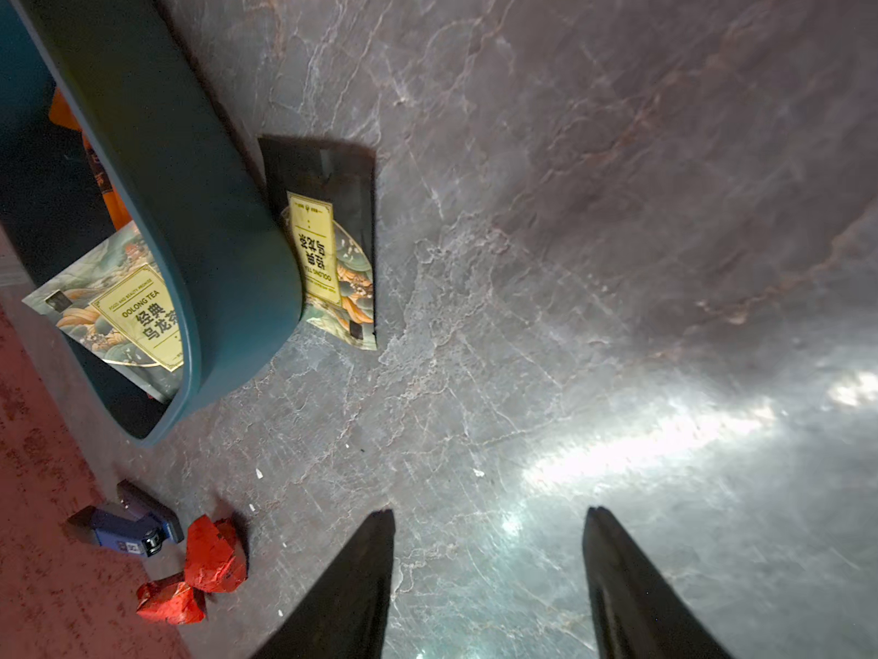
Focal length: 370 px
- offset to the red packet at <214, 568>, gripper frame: Left by 22.9 centimeters, down by 22.5 centimeters and forward by 12.8 centimeters
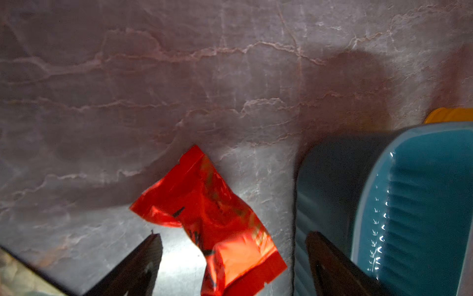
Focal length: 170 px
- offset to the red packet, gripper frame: Left by 2.5 centimeters, up by 1.9 centimeters and forward by 1.0 centimeters
